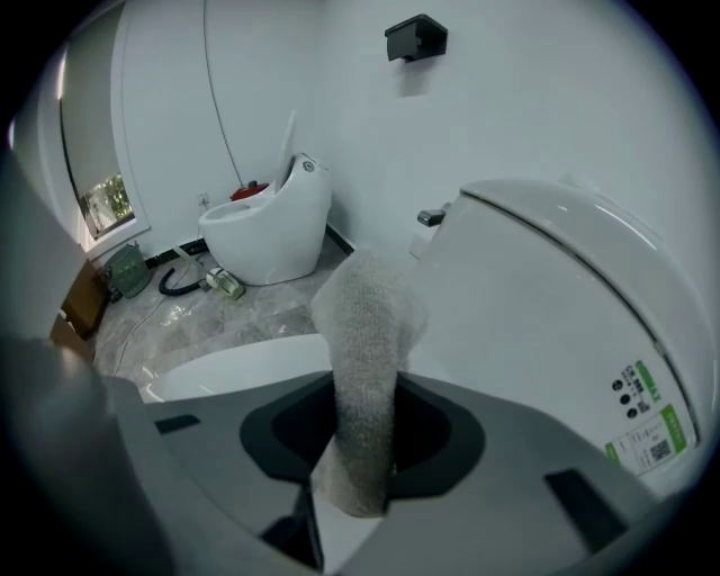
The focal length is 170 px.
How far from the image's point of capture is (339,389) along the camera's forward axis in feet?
0.264

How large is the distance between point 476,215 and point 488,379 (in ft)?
0.586

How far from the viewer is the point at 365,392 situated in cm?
7.6

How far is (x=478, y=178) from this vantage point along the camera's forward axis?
13.57 inches

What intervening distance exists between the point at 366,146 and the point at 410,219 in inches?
16.58

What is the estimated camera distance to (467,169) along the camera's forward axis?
0.358 m

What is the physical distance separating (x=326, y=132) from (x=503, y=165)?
1082 millimetres

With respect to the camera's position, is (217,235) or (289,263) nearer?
(217,235)

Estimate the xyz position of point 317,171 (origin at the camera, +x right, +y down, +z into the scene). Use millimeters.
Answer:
(-189, -488, 616)

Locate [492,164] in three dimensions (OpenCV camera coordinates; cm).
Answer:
(31.5, -30.3, 30.1)

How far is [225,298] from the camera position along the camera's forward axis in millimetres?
768

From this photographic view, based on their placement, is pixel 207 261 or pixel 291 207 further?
pixel 207 261

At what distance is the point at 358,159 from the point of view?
0.713 metres

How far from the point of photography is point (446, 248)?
0.184 meters

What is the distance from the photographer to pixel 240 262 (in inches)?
27.45

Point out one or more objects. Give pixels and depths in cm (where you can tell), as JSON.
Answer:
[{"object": "lid", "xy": [540, 293]}, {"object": "cloth", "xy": [362, 349], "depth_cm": 8.4}]

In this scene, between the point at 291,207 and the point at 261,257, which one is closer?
the point at 291,207

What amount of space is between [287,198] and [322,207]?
163 mm
